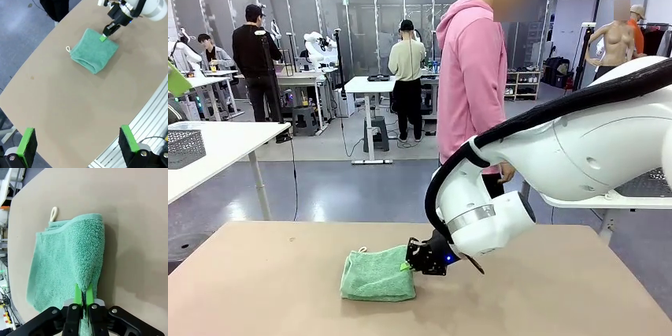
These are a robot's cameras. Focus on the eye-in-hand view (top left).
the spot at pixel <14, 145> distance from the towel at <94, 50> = 161.8 centimetres
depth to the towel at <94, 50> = 67.2 centimetres
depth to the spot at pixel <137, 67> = 65.2 centimetres
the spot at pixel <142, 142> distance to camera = 71.5 centimetres
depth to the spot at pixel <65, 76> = 70.7 centimetres
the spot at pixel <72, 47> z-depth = 72.6 centimetres
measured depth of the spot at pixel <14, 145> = 163.0 centimetres
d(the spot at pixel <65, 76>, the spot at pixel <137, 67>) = 34.1 centimetres
